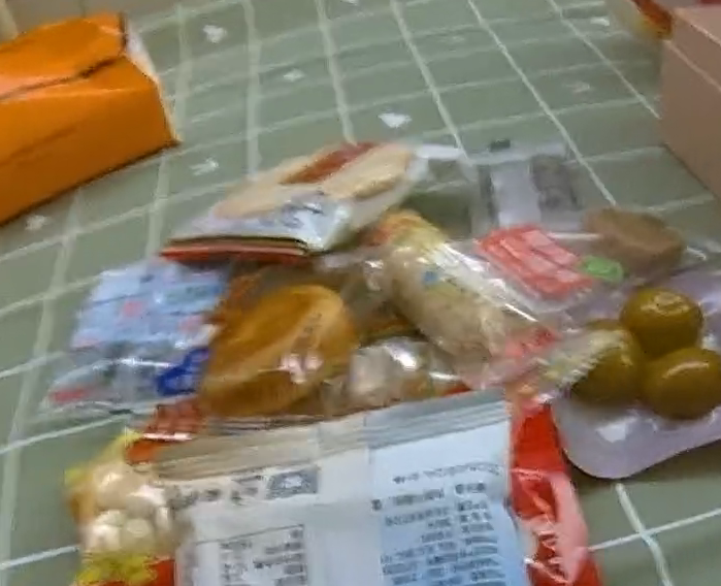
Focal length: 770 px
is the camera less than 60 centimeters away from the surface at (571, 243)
Yes.

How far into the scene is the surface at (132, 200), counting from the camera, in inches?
15.3 inches.

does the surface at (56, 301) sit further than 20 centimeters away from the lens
Yes.

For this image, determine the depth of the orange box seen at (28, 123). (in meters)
0.382 meters.

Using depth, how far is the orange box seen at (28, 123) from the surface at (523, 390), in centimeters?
30.9 centimeters.

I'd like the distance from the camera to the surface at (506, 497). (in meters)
0.175 meters.

